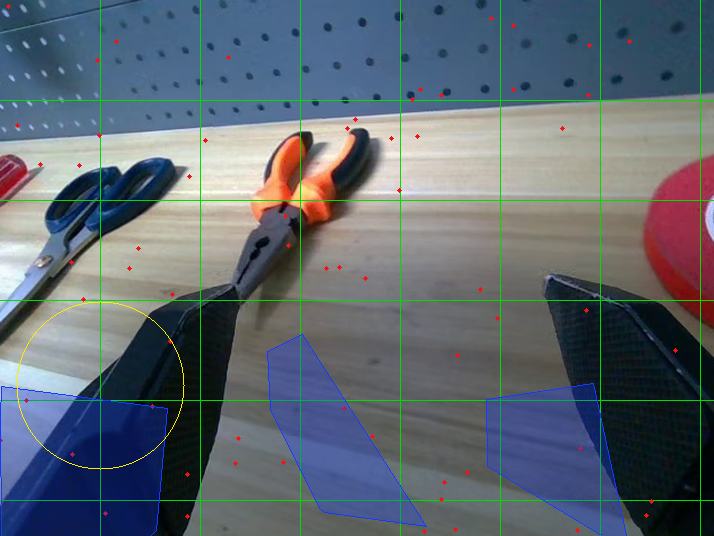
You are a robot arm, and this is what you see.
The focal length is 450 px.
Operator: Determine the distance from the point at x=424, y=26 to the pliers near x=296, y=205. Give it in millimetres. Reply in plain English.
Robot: Estimated: 145 millimetres.
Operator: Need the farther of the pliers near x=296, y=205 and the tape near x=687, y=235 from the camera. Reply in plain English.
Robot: The pliers.
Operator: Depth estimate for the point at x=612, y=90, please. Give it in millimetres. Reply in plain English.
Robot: Maybe 266 millimetres.
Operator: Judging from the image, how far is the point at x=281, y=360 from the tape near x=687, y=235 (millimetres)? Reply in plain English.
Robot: My estimate is 164 millimetres.
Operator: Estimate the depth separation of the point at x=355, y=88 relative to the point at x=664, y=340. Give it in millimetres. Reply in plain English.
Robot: That's about 251 millimetres.
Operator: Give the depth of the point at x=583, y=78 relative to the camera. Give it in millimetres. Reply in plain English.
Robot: Maybe 268 millimetres.
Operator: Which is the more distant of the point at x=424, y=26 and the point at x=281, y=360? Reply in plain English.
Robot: Farther: the point at x=424, y=26
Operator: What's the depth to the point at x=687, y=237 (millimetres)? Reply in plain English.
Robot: Close to 168 millimetres.
